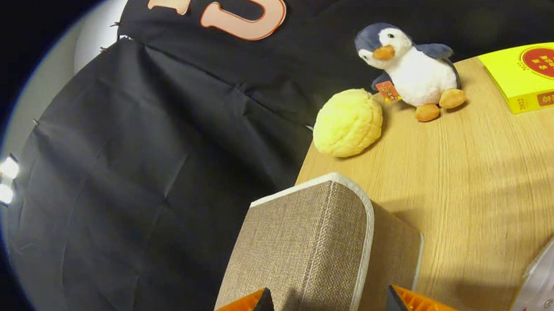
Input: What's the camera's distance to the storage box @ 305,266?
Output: 145 millimeters
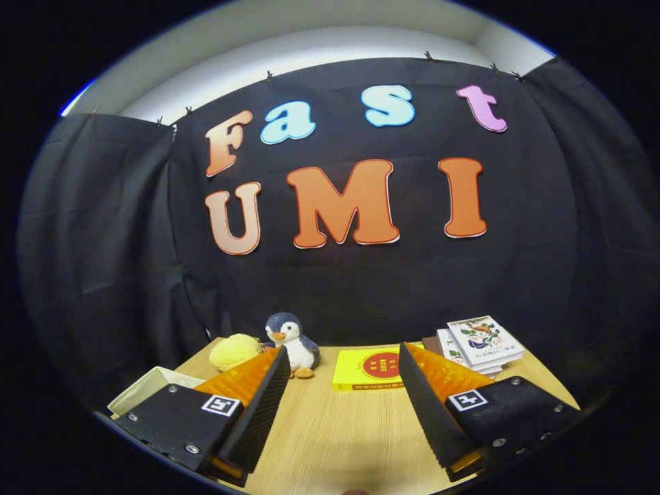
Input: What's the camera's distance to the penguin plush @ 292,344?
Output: 566 millimeters
